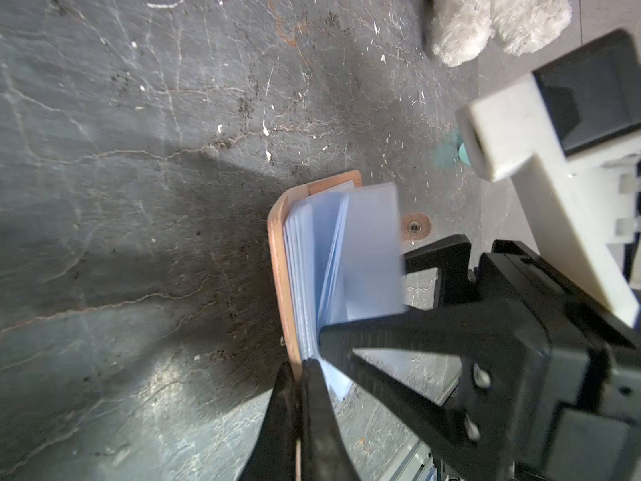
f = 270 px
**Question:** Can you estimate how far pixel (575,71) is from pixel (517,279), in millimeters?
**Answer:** 72 millimeters

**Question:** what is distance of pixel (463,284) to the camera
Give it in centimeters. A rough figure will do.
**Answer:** 17 centimeters

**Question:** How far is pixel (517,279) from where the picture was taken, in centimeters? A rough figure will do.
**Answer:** 12 centimeters

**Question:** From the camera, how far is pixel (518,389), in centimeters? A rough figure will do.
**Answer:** 9 centimeters

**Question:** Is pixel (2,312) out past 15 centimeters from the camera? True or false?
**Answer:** false

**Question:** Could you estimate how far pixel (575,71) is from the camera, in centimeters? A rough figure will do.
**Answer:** 9 centimeters

